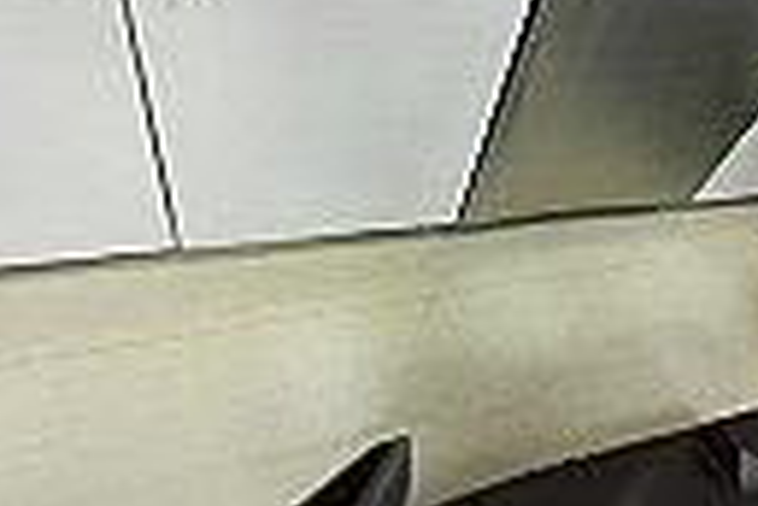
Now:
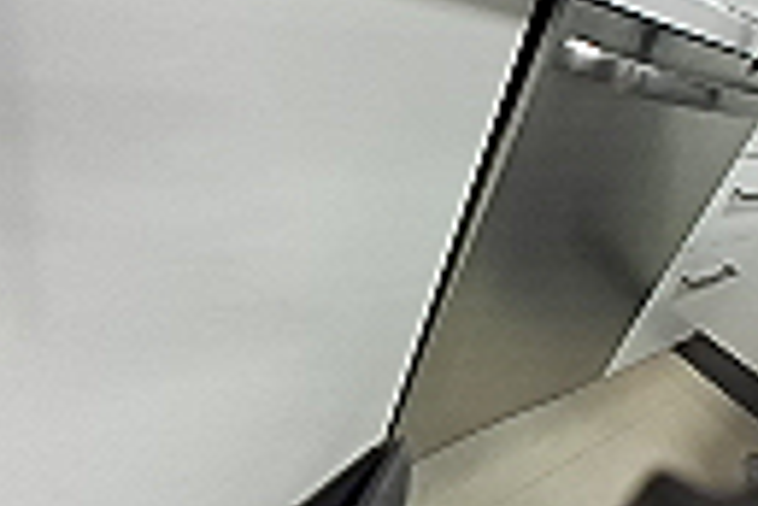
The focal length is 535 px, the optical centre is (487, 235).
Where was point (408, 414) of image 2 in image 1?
[489, 169]
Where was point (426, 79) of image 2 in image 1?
out of view
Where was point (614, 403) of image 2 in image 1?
[701, 231]
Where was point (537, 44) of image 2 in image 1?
out of view
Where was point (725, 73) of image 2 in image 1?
out of view
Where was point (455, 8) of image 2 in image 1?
out of view
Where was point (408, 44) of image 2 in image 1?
out of view
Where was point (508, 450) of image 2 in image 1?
[583, 241]
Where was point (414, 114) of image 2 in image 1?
out of view
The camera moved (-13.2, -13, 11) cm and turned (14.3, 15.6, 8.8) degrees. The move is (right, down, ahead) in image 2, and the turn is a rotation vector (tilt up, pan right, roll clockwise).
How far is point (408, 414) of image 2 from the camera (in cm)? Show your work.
In image 1: (489, 169)
Lens distortion: small
Corrected for the turn = (489, 169) rotated by (-14.3, -15.6, -8.8) degrees = (339, 316)
Shift in y = 316 - 414 = -98 px
Pixels from centre = 316 - 235 = 81 px
Depth = (focal length · move down - pixels from centre · move ahead) / shift = (535 · (-13) - 81 · 11) / (-98) = (-6955 - 891) / (-98) = -7846 / (-98) = 80.1 cm
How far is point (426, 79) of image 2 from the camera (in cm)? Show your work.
In image 1: out of view, so can't triangulate
Depth ≈ 47.4 cm
